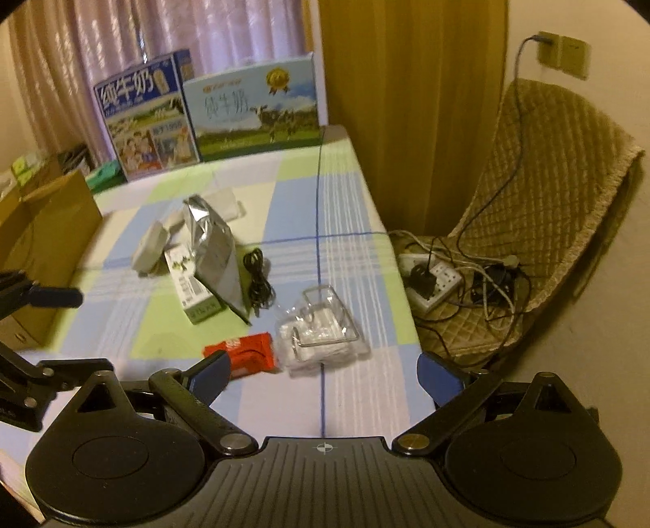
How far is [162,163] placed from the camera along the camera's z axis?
0.60 meters

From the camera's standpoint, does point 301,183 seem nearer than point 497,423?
No

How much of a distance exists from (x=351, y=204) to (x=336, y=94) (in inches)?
15.69

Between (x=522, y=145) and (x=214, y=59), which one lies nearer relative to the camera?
(x=522, y=145)

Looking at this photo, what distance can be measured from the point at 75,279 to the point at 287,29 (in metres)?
1.35

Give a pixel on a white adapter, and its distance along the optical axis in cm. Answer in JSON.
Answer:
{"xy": [149, 248], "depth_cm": 35.2}

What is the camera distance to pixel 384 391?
24.6 centimetres

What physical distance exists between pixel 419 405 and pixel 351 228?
0.25m

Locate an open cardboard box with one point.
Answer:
[44,232]

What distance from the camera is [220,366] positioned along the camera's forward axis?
11.3 centimetres

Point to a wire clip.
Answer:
[320,330]

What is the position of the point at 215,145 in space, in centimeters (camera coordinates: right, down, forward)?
(-24.0, -29.7, 59.1)

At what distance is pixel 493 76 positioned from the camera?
1.948ft

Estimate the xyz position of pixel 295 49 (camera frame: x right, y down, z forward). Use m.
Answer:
(-0.134, -1.095, 1.128)

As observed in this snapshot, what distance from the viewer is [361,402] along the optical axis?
241mm

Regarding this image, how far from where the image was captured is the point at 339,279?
0.35 meters

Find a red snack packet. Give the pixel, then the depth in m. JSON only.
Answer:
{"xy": [243, 354], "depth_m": 0.260}

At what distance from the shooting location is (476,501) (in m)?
0.04

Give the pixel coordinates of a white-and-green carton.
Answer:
[191, 286]

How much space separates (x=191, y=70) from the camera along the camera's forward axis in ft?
1.71

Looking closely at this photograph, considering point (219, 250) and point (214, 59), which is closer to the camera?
point (219, 250)

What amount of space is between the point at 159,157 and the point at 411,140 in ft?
2.13

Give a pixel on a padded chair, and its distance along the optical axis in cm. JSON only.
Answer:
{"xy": [540, 228], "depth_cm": 52.4}
